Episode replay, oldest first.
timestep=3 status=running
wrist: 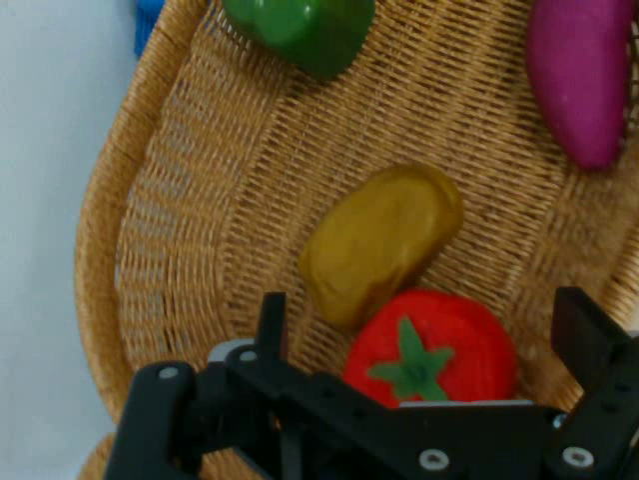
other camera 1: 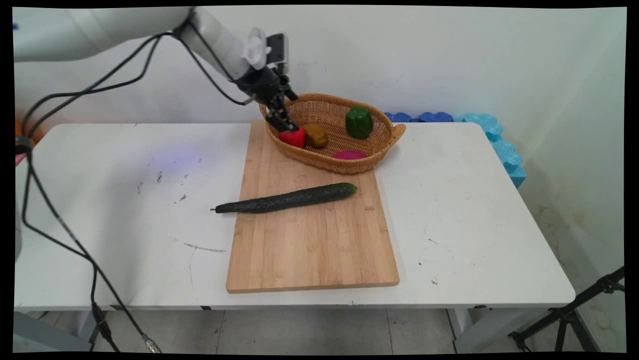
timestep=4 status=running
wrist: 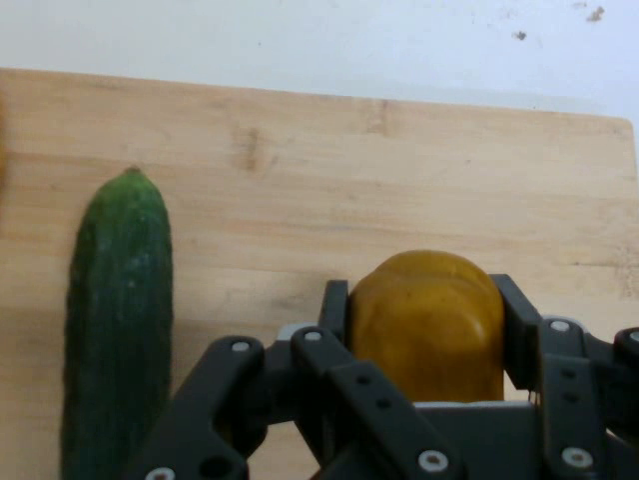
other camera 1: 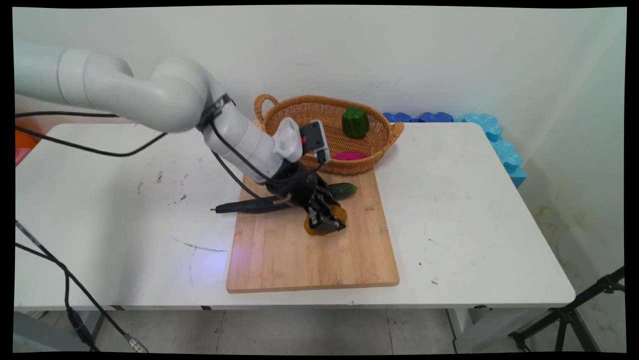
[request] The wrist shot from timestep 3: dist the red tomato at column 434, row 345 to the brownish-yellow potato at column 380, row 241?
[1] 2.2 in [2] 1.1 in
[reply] 1
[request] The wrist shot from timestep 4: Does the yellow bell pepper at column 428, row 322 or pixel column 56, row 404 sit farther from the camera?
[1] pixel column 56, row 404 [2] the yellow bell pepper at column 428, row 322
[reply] 1
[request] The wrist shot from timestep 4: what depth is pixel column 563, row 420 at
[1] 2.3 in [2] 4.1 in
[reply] 2
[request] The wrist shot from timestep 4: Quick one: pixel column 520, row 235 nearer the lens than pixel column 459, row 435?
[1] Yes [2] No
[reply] 2
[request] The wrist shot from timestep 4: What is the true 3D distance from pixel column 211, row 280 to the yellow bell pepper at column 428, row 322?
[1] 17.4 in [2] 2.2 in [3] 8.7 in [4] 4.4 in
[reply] 4
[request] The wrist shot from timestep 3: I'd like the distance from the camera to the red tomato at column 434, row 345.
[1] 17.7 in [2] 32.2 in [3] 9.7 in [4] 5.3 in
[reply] 3
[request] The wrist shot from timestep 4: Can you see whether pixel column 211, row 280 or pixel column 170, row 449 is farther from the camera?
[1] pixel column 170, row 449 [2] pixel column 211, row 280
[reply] 2
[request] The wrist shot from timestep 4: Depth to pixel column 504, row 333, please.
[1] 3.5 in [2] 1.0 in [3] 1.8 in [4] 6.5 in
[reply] 4
